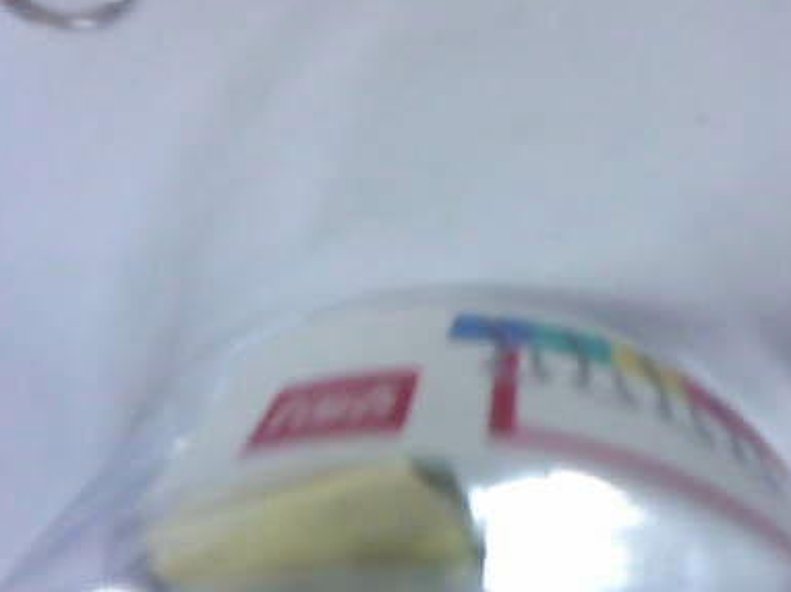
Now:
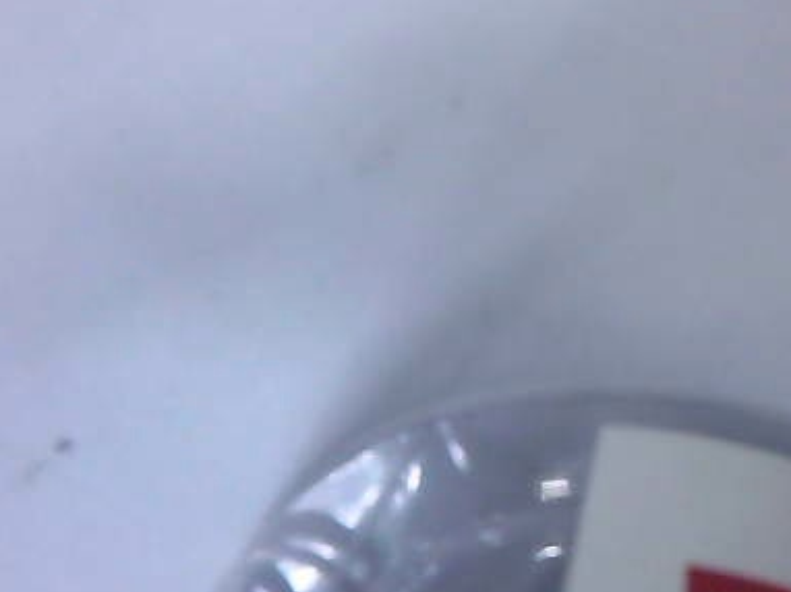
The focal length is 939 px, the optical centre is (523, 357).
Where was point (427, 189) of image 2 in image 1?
out of view
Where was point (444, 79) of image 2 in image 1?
out of view
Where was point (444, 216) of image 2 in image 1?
out of view
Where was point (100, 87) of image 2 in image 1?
out of view
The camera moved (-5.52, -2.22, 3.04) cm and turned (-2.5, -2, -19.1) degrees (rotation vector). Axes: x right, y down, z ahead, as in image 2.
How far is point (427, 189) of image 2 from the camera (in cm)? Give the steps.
Match in image 1: out of view, so can't triangulate
Depth ≈ 8.4 cm
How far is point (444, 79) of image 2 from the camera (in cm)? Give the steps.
Match in image 1: out of view, so can't triangulate
Depth ≈ 8.0 cm
